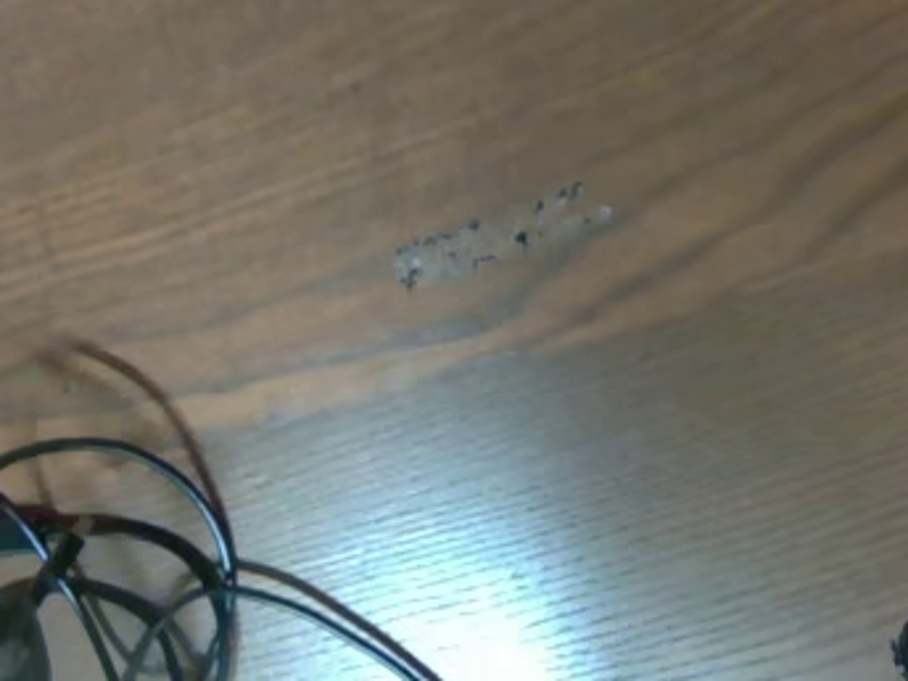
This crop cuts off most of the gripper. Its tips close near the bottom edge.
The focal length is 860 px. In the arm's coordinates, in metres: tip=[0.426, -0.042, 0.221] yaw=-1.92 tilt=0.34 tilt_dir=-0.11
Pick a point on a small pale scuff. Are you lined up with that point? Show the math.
Small pale scuff: pixel (500, 236)
Where the gripper would land: (504, 389)
Error right in the image ≈ -0.003 m
Error up in the image ≈ 0.057 m
Image right, in the arm's axes = (cos(yaw), sin(yaw)) = (cos(-1.92), sin(-1.92)) = (-0.342, -0.940)
Image up, in the arm's axes = (-sin(yaw), cos(yaw)) = (0.940, -0.342)
Move = error right × image right + error up × image up = -0.003 × (-0.342, -0.940) + 0.057 × (0.940, -0.342) = (0.055, -0.017) m
New position = tip + move = (0.426, -0.042) + (0.055, -0.017) = (0.481, -0.059) m
Length of the move = √(0.055² + (-0.017)²) = 0.058 m
Lined up (within 0.02 m)? 0.058 ≥ 0.02, so no
